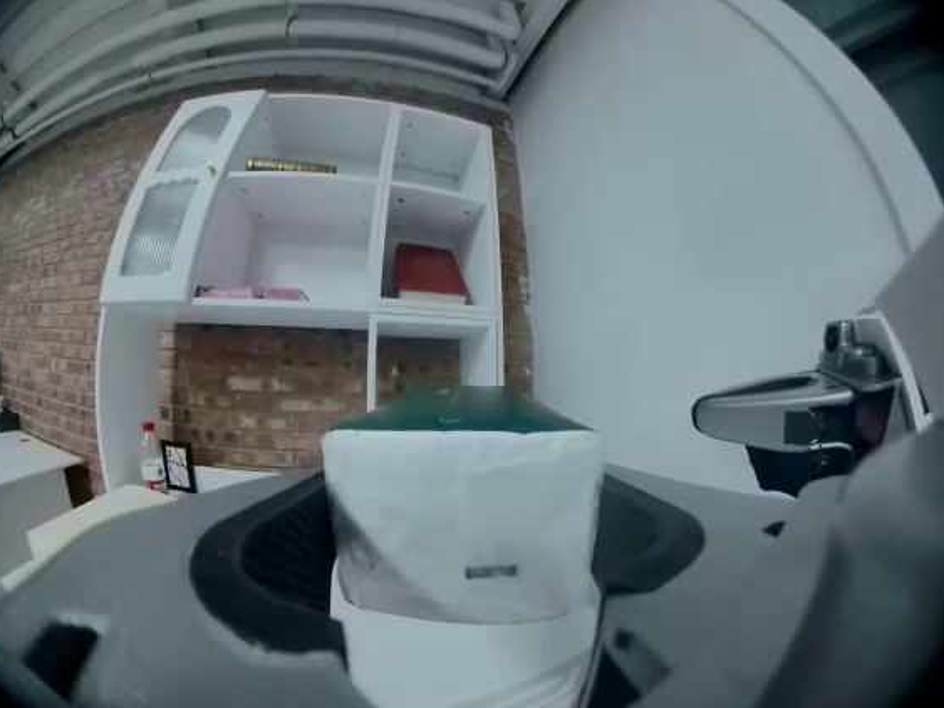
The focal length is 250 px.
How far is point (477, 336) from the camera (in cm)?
65.7
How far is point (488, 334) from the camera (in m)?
0.59
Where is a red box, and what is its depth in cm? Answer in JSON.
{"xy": [428, 274], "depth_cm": 65.3}
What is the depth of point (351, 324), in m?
0.65
